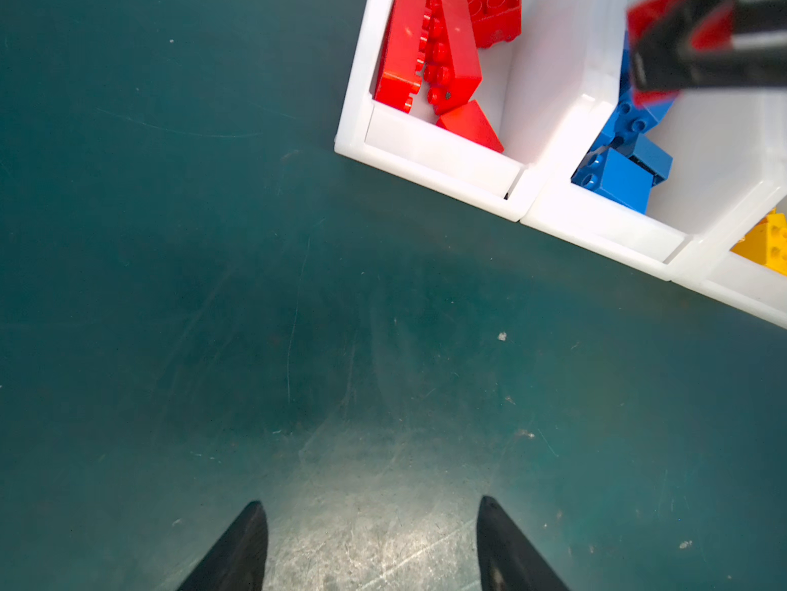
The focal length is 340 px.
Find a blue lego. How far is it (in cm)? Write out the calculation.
Location: (644, 153)
Edges: (630, 140), (668, 176)
Size in the image = √((668 - 630)² + (176 - 140)²) = 52 px
Physical size ≈ 3.6 cm
Distance = focal length · physical size / size in the image = 340 · 3.6 / 52 = 23.5 cm
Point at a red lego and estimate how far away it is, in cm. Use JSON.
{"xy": [405, 39], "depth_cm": 19.6}
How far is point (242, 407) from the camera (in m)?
0.18
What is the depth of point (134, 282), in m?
0.18
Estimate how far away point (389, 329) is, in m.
0.21
